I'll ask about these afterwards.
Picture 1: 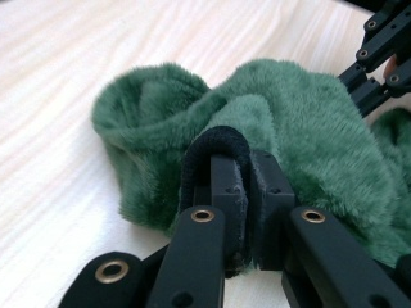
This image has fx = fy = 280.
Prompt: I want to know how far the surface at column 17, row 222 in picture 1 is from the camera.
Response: Estimated at 16.6 cm.

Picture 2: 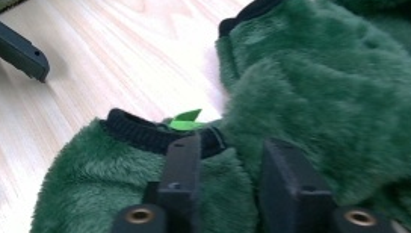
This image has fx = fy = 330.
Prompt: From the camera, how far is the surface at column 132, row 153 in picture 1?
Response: Close to 15.6 cm.

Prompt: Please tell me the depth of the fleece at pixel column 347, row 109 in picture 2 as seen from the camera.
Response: Its depth is about 12.0 cm.

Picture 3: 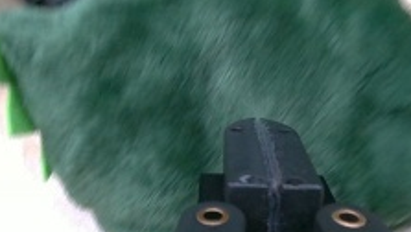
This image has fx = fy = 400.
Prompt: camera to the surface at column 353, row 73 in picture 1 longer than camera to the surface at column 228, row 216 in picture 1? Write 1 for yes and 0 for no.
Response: 1

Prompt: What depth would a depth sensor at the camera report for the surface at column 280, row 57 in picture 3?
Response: About 13.1 cm.

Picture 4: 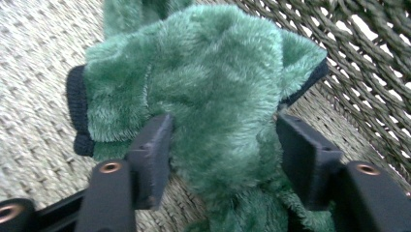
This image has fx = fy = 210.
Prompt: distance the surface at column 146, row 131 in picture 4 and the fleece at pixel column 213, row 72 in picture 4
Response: It comes to 4.6 cm.

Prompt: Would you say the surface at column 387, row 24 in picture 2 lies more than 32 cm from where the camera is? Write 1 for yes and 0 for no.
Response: 0

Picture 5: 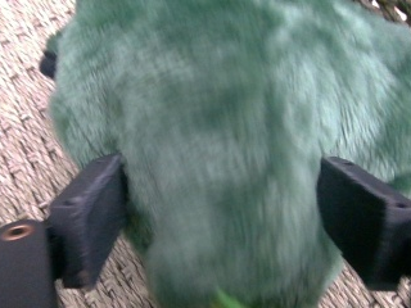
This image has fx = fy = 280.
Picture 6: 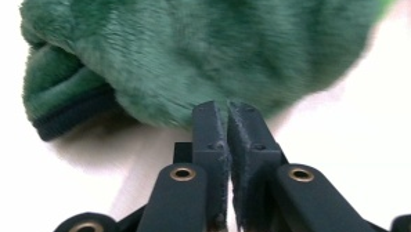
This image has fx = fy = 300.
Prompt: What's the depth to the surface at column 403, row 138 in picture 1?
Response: Approximately 19.9 cm.

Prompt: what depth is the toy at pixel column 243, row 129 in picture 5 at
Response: Maybe 8.9 cm.

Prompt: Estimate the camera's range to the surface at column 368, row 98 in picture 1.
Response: 18.2 cm.

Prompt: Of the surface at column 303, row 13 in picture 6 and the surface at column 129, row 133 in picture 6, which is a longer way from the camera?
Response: The surface at column 129, row 133 in picture 6 sits farther back.

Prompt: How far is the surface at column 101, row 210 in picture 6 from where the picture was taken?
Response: Around 12.8 cm.

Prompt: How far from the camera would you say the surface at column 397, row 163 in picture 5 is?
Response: About 10.2 cm from the camera.

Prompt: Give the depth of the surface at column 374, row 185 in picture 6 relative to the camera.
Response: Approximately 14.8 cm.

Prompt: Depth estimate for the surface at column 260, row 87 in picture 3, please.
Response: Estimated at 12.1 cm.

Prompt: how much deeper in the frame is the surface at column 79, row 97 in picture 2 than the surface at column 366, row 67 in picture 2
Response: It's 6.5 cm farther away.

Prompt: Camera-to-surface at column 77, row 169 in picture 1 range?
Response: It's 18.8 cm away.

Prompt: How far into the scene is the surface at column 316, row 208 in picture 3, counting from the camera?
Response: Estimated at 7.4 cm.

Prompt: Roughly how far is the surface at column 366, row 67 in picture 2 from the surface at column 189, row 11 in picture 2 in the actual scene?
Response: My estimate is 13.8 cm.

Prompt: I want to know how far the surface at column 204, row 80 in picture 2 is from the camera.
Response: 20.3 cm.

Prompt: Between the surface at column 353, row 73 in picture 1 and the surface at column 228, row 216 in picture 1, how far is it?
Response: Close to 16.2 cm.

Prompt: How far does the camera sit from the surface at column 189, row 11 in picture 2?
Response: 24.2 cm or so.

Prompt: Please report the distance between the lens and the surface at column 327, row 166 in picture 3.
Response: 11.2 cm.

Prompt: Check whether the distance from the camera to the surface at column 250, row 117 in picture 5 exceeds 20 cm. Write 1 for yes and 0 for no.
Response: 0

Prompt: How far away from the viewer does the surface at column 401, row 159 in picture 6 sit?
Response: About 15.7 cm from the camera.

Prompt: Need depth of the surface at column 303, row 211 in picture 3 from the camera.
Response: The depth is 7.4 cm.

